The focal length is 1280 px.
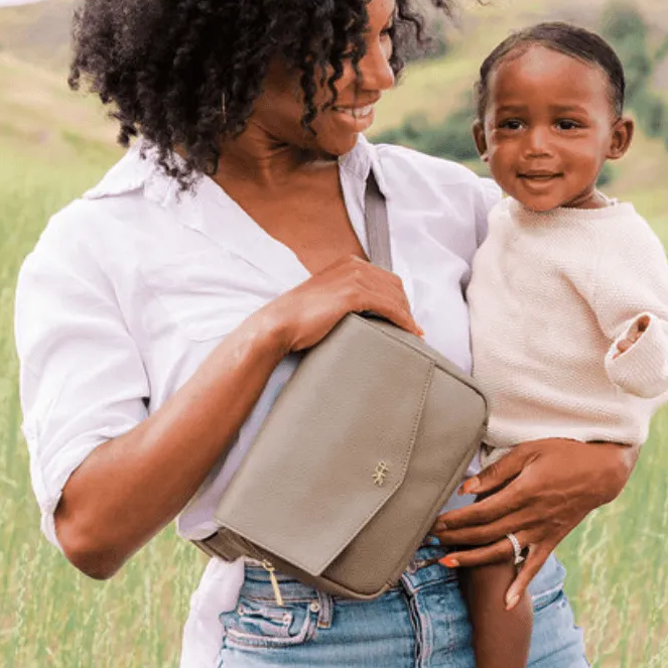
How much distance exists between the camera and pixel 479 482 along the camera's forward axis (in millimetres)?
1550

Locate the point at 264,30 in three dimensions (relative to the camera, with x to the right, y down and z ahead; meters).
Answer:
(-0.08, -0.37, 1.57)

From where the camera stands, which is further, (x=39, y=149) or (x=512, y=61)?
(x=39, y=149)

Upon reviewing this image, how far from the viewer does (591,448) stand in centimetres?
162

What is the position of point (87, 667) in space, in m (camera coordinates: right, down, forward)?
(-0.48, 0.65, 2.51)

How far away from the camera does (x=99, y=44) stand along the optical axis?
1.71m

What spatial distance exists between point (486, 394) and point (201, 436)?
0.34 meters

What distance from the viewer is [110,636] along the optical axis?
2.57 m

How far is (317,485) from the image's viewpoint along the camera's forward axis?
139cm

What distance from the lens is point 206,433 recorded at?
1353mm

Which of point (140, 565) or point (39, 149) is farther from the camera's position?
point (39, 149)

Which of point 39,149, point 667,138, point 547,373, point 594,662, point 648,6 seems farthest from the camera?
point 648,6

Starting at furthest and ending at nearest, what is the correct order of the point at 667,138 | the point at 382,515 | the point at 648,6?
the point at 648,6 → the point at 667,138 → the point at 382,515

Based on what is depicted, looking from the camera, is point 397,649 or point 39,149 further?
point 39,149

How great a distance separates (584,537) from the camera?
2918 millimetres

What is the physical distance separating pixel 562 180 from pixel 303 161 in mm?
360

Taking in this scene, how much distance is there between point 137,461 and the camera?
1.36 m

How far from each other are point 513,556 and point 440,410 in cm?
22

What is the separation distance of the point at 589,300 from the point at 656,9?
44.1 metres

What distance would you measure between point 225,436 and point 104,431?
15 cm

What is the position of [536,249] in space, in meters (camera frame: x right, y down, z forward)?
(0.27, -0.11, 1.70)

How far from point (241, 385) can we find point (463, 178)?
23.4 inches

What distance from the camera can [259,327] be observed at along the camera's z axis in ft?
4.55
